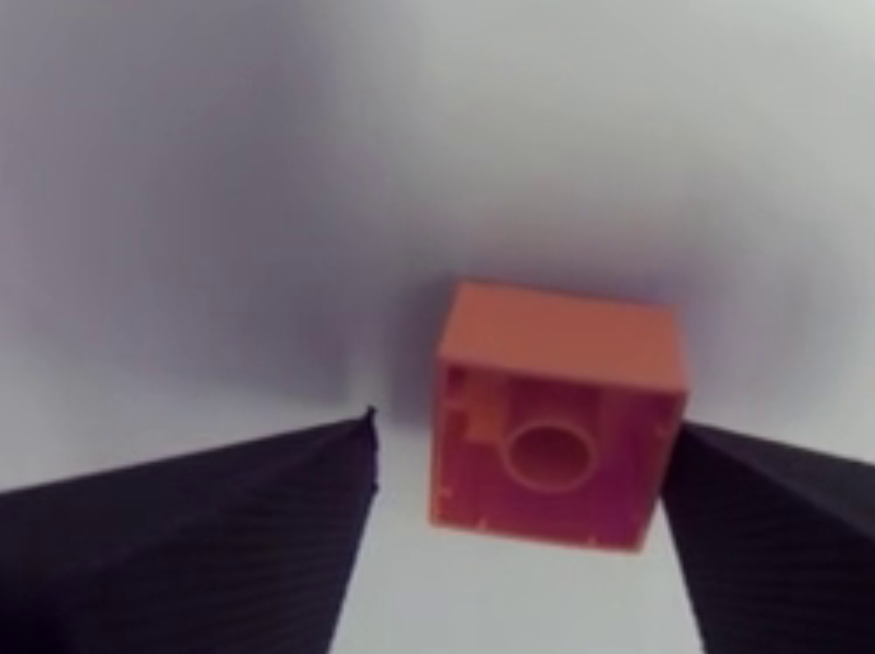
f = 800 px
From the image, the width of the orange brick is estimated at 3.4 centimeters.
